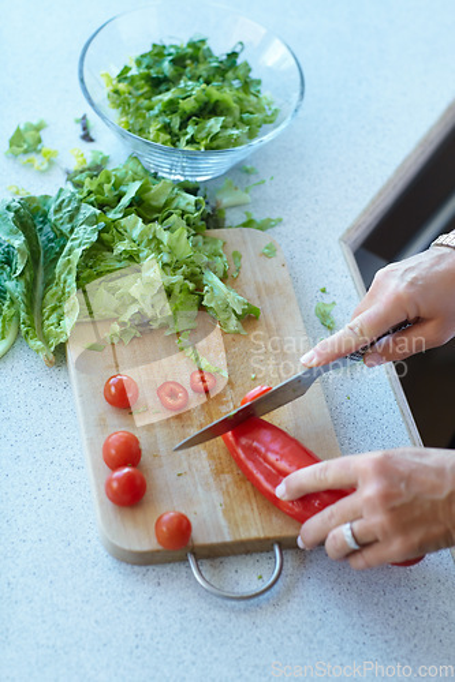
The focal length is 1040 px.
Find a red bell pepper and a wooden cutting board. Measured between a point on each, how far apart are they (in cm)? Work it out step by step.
Red bell pepper: pixel (278, 464), depth ~ 86.7 cm
Wooden cutting board: pixel (163, 428), depth ~ 90.3 cm
Offset across the image ~ 10.1 cm
Depth offset = 90.3 - 86.7 = 3.6 cm
Total distance = sqrt(offset across the image**2 + depth offset**2) = sqrt(10.1**2 + 3.6**2) = 10.7 cm
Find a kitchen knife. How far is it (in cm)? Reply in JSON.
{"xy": [278, 397], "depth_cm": 88.9}
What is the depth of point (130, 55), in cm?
116.7
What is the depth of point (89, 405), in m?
0.907
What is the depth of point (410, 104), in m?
1.295
